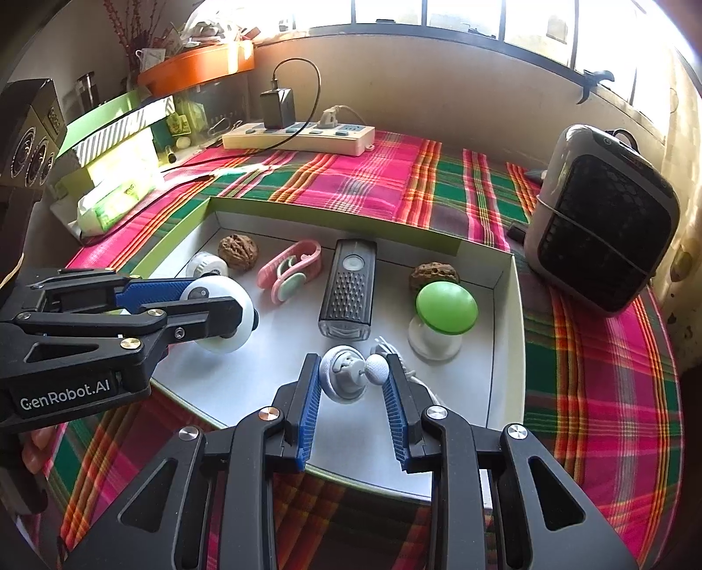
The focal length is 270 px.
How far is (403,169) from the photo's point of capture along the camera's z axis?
0.991 ft

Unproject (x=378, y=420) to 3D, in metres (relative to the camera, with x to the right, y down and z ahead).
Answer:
(0.015, 0.063, 0.123)

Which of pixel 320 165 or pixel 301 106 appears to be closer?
pixel 320 165

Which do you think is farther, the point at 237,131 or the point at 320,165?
the point at 237,131

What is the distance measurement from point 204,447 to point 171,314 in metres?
0.060

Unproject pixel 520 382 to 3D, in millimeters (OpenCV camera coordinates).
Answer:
(77, 40, 99)

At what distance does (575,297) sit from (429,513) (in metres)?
0.189

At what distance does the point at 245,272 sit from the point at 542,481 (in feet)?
0.665

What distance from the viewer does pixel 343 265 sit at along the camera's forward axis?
0.159 metres

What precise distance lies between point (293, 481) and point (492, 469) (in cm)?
8.9

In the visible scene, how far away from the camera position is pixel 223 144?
1.343 ft

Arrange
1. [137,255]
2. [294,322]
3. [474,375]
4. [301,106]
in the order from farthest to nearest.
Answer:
[301,106]
[137,255]
[294,322]
[474,375]

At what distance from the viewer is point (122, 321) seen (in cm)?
7.0

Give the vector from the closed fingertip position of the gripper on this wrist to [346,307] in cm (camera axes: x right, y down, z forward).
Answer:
(-0.2, -3.0, 1.0)

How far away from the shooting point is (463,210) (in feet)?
0.803

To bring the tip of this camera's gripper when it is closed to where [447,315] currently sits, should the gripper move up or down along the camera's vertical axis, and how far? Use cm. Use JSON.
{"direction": "up", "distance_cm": 2.6}

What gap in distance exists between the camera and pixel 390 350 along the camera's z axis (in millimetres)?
143

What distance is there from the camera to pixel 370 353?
144 millimetres

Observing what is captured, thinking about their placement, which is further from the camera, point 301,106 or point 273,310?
point 301,106

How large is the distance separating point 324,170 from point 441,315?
9.42 inches

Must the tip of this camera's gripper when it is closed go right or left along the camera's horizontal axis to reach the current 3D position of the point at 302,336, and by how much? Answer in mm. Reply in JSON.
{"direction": "left", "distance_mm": 28}

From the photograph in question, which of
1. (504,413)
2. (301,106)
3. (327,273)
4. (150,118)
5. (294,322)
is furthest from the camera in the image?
(301,106)

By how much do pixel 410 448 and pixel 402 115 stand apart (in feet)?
1.741

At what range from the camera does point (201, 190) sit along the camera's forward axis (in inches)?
11.15

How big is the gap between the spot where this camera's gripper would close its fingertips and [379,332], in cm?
3.4

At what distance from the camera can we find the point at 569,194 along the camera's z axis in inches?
5.00

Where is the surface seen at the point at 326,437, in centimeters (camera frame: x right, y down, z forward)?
(-1.1, 7.0, 11.8)
